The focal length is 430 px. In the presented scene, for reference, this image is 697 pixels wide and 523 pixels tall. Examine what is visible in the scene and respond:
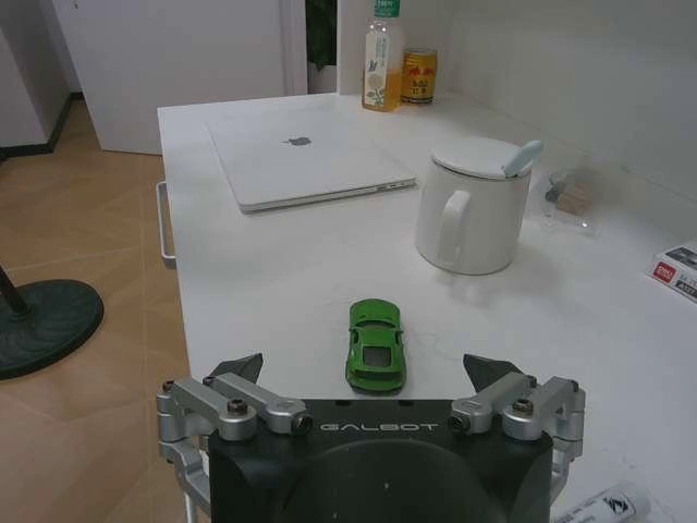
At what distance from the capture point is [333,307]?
331 mm

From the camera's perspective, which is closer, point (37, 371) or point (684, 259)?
point (684, 259)

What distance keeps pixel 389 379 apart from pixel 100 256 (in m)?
1.71

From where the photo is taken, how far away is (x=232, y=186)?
18.63 inches

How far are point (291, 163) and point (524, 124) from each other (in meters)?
0.42

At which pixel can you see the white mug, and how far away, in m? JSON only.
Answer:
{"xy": [471, 218], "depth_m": 0.334}

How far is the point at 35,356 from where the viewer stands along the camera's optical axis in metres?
1.19

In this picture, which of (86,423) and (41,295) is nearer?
(86,423)

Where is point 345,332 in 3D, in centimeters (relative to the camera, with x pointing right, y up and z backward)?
(0.2, -4.9, -31.0)

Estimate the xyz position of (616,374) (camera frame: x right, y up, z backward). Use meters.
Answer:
(0.183, -0.073, -0.282)

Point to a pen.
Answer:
(601, 507)

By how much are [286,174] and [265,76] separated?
6.177 ft

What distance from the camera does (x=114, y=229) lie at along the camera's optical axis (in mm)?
1812

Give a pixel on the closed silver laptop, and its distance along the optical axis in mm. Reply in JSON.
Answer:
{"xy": [310, 163], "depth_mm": 520}

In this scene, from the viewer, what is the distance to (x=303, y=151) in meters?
0.55

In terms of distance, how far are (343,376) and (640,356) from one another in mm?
209

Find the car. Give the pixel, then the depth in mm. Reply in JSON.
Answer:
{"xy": [376, 344], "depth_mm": 270}

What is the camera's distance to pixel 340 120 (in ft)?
2.19

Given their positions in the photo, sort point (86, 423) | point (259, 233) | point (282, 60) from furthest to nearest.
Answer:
point (282, 60), point (86, 423), point (259, 233)

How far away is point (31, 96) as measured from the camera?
91.84 inches

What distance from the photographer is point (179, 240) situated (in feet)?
1.32
